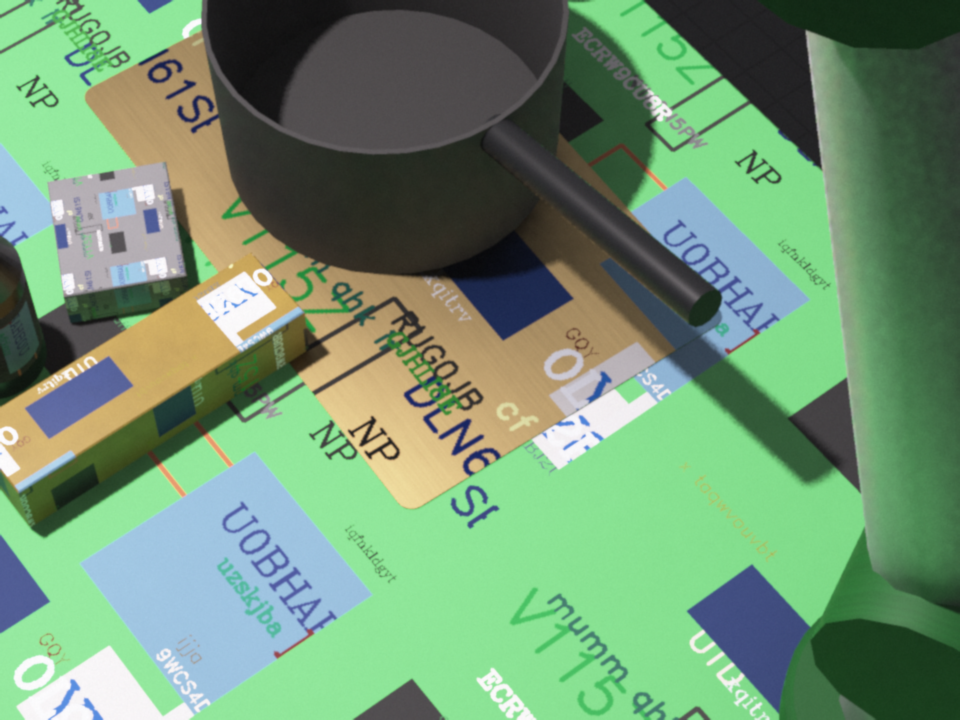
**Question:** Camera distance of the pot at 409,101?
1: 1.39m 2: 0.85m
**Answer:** 1

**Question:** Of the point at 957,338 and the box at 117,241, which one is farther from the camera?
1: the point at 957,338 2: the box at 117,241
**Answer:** 2

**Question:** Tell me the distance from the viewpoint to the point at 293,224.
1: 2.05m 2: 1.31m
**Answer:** 2

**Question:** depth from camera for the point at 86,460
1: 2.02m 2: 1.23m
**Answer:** 2

